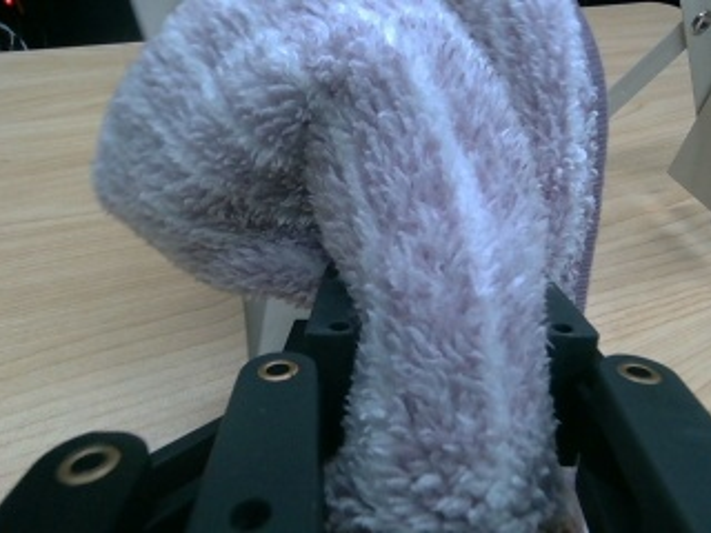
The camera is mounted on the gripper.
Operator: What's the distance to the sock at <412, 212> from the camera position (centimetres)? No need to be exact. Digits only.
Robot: 8
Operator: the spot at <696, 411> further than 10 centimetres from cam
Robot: nope
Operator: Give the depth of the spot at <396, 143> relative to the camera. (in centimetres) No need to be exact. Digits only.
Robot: 8
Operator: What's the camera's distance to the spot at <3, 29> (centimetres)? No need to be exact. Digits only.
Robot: 137
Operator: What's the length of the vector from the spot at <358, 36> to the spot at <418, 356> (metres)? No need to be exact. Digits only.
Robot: 0.05
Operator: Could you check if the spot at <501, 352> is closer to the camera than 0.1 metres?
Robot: yep
